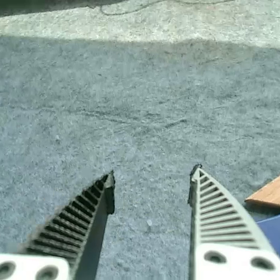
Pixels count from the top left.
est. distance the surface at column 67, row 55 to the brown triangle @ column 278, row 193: 0.267 m
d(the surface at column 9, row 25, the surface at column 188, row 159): 0.329 m
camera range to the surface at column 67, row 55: 0.320 m
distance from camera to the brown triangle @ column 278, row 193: 0.193 m
